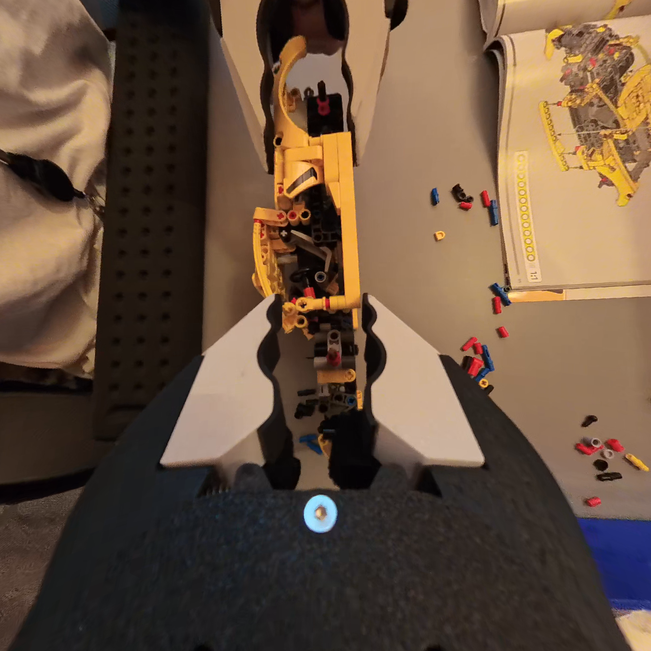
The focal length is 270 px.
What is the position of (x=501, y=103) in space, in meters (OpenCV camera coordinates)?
(0.165, -0.208, 0.257)

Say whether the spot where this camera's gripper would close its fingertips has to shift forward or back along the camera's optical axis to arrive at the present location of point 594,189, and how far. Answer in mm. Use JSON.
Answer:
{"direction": "forward", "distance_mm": 104}

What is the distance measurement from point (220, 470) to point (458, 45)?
42.6cm

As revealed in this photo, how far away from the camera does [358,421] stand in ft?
0.509

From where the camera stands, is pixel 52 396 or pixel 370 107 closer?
pixel 370 107

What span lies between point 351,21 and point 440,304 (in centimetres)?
20.4

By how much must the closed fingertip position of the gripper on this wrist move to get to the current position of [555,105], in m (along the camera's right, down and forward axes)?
(0.212, -0.187, 0.099)

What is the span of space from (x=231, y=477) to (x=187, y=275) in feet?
0.795

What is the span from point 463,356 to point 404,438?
0.215 m

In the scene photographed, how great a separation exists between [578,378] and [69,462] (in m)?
0.501

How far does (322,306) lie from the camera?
0.147 metres

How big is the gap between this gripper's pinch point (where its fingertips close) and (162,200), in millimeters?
225

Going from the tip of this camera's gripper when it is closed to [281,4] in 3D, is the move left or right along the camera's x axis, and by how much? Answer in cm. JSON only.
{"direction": "left", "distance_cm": 2.5}

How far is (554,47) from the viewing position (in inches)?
9.58

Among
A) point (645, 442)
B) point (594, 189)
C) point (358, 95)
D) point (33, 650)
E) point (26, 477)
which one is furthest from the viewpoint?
point (26, 477)

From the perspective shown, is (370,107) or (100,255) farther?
(100,255)

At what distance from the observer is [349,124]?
15.9 cm

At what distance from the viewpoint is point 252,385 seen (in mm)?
81

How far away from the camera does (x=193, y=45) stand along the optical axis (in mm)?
287

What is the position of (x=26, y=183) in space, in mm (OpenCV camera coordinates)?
(-239, -113, 218)

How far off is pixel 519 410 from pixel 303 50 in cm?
31.6

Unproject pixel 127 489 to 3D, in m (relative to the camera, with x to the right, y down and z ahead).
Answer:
(-0.041, 0.034, 0.057)

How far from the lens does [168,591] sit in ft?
0.134

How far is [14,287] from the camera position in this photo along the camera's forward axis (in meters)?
0.216

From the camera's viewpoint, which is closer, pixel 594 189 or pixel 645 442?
pixel 645 442

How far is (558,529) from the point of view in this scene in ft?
0.167

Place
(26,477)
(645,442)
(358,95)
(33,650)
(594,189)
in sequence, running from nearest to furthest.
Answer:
(33,650)
(358,95)
(645,442)
(594,189)
(26,477)
